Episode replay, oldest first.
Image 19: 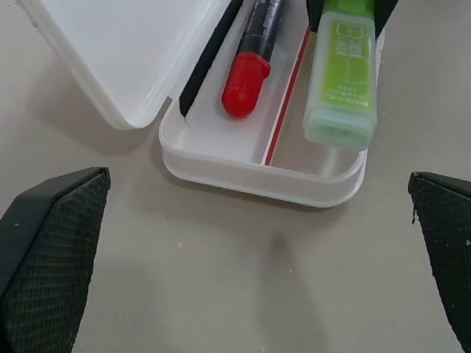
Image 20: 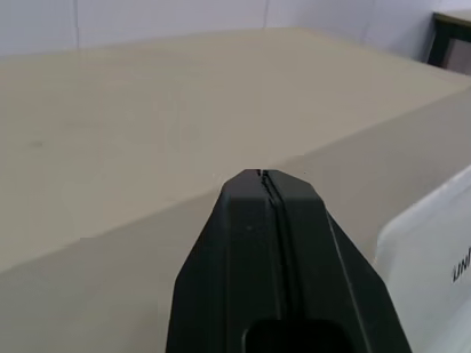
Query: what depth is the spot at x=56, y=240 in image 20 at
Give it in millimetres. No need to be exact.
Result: 232 mm
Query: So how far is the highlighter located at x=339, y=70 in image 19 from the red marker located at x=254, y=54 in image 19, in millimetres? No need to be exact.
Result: 43 mm
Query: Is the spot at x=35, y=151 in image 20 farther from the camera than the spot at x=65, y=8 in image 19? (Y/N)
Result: Y
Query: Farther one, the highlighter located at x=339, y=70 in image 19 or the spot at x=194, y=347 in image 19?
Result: the highlighter located at x=339, y=70 in image 19
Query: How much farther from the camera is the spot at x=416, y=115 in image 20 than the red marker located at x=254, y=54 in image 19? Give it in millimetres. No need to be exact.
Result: 286 mm
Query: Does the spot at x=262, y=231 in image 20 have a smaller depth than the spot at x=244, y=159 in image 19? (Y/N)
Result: Y
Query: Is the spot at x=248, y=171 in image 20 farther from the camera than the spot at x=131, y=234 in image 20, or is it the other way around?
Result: the spot at x=131, y=234 in image 20
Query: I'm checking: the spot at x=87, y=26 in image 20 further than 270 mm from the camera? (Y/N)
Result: Y
